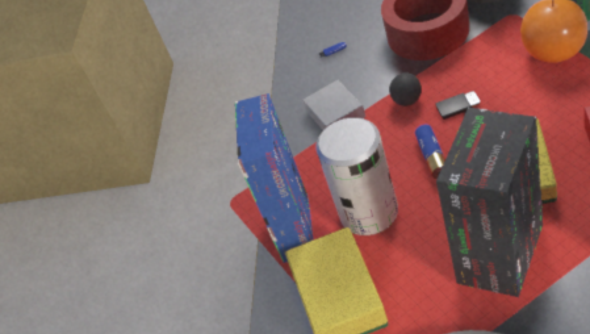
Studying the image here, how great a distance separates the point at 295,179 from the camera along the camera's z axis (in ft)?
3.019

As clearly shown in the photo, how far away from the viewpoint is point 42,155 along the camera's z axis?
2.015 m

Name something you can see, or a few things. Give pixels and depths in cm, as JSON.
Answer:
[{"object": "plug", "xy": [456, 104], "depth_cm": 102.6}, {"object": "box", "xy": [272, 174], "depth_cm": 83.9}, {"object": "sponge", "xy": [337, 289], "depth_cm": 85.6}]

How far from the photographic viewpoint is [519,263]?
0.814 metres

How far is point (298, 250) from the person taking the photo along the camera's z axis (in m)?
0.902

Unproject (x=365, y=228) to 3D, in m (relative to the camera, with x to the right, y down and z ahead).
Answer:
(0.076, 0.066, 0.924)

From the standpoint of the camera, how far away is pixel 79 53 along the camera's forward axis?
1807 millimetres

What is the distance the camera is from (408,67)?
1101 millimetres

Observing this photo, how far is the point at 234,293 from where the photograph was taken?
178.9cm

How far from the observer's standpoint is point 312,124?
1077 mm

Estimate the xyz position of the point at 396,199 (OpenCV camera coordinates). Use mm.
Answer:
(110, 35, 937)
